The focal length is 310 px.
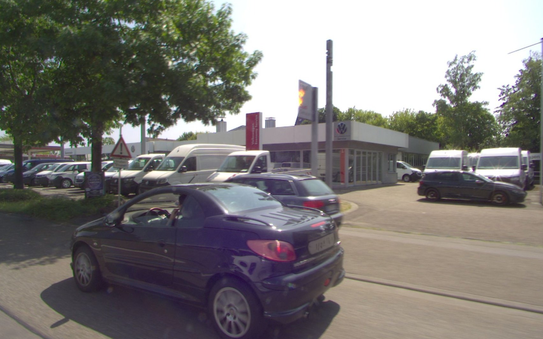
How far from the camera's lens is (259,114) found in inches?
704

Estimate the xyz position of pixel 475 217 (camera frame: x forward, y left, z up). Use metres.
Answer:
(10.77, -6.98, -1.57)

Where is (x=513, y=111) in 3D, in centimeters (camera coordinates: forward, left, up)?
(4081, -3146, 722)

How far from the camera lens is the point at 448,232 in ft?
27.2

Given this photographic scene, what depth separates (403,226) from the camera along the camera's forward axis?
917cm

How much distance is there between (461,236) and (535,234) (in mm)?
1868

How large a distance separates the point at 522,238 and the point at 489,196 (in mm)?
6908

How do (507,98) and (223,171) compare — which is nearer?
(223,171)

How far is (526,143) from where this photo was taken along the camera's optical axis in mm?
40755

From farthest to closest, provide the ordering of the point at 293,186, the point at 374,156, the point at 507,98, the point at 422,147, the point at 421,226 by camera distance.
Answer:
1. the point at 422,147
2. the point at 507,98
3. the point at 374,156
4. the point at 421,226
5. the point at 293,186

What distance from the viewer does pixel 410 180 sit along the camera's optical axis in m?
29.1

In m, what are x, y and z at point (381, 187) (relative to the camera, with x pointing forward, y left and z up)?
(21.77, -7.63, -1.23)

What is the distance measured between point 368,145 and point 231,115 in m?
12.1

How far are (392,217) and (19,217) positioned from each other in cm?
1305

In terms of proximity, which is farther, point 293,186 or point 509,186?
point 509,186

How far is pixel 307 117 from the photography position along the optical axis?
35.7 feet

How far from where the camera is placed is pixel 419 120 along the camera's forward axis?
2346 inches

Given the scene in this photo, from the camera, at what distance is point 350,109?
73382 millimetres

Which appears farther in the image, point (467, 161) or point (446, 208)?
point (467, 161)

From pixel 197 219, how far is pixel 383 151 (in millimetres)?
23040

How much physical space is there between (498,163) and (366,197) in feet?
25.5

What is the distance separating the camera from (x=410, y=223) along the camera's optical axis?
383 inches

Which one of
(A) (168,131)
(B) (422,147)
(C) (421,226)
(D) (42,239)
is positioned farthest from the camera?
(B) (422,147)
